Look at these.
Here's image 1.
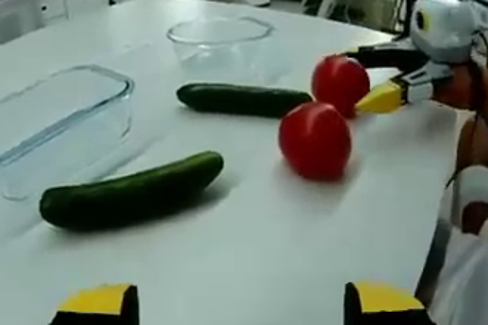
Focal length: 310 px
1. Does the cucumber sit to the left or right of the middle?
Left
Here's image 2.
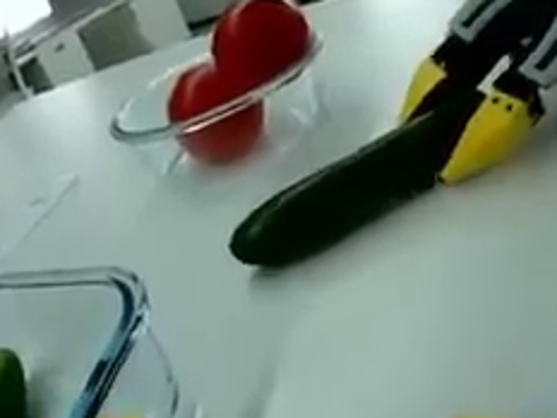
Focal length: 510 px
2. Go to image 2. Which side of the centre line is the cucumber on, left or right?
Right
